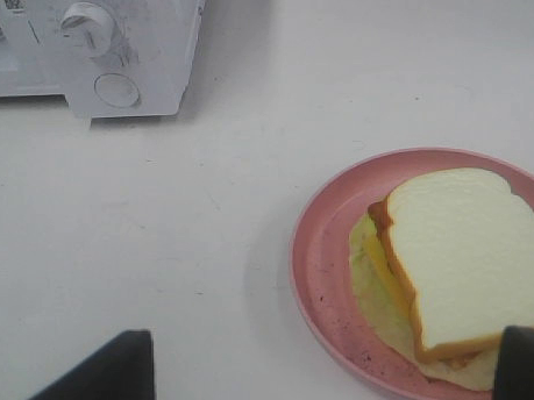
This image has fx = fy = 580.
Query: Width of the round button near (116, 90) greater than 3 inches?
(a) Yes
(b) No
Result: b
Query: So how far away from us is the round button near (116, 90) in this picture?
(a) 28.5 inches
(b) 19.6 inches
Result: b
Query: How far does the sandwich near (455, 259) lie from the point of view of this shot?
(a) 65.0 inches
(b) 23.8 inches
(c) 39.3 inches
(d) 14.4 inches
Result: d
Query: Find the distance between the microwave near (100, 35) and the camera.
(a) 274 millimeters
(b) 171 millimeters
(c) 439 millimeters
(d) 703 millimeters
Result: c
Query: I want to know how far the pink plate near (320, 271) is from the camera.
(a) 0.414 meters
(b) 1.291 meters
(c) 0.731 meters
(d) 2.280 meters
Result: a
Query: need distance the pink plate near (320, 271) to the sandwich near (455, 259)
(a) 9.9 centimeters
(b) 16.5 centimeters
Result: a
